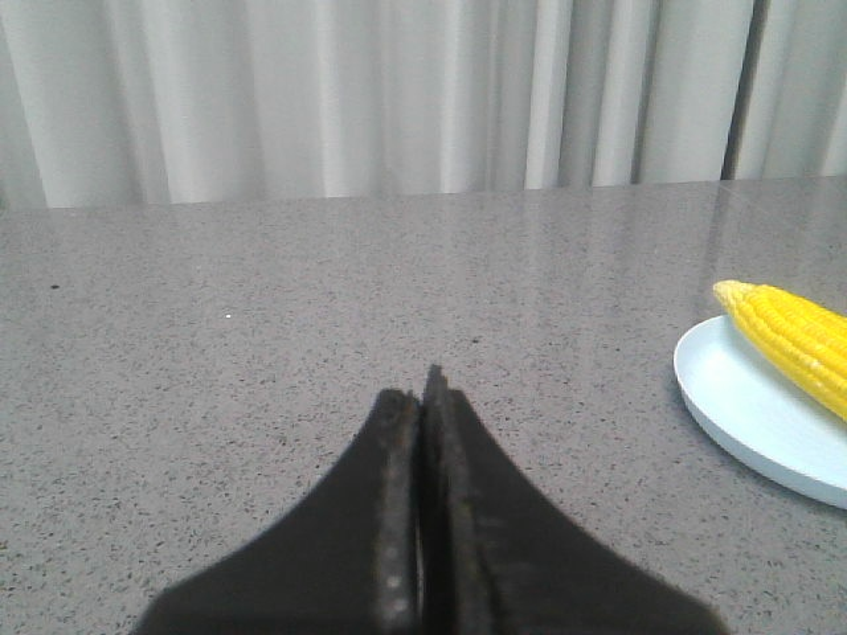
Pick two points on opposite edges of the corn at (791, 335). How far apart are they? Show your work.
Physical size: about 4.7 cm
Opposite edges: (771, 363), (816, 304)
Size in the image = sqrt((816 - 771)^2 + (363 - 304)^2) = 74 px
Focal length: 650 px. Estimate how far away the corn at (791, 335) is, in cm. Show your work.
Distance = focal length * physical size / size in the image = 650 * 4.7 / 74 = 41.3 cm
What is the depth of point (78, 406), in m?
0.397
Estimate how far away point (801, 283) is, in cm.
53.9
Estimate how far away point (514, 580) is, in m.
0.064
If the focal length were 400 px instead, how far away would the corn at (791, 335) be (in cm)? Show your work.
Distance = focal length * physical size / size in the image = 400 * 4.7 / 74 = 25.4 cm
